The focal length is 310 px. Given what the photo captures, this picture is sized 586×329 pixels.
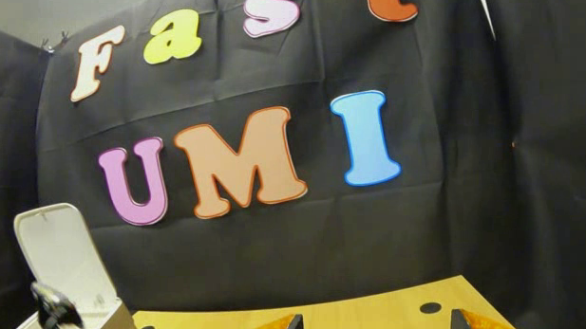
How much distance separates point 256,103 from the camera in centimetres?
88.8

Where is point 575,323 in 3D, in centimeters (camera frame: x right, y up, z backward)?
(75.5, -48.0, -47.9)

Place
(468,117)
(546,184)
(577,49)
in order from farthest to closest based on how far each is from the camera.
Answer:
(468,117)
(546,184)
(577,49)

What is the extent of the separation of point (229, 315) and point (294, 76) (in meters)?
0.79

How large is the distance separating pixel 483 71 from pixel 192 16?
99.9 cm

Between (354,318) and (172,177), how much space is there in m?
0.68

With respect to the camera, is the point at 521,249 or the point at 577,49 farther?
the point at 521,249

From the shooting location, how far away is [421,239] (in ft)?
2.56

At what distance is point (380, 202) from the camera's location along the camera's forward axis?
80.6cm

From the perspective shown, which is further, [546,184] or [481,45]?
[481,45]

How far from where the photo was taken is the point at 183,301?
0.86 meters

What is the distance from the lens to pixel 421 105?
820 mm

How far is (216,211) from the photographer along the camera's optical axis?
87.2cm

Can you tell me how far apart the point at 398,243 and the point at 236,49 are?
821 millimetres

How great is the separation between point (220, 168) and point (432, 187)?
1.953 feet

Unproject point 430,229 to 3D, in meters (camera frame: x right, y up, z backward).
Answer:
(0.375, -0.199, -0.779)

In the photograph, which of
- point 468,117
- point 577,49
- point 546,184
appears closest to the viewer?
point 577,49

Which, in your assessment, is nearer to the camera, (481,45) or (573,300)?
(573,300)

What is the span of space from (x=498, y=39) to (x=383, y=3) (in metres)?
0.39

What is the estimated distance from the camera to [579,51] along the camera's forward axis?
17.68 inches

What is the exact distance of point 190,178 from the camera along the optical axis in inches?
35.14

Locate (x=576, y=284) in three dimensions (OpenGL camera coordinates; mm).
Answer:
(731, -340, -507)

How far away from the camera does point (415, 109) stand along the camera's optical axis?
822 millimetres
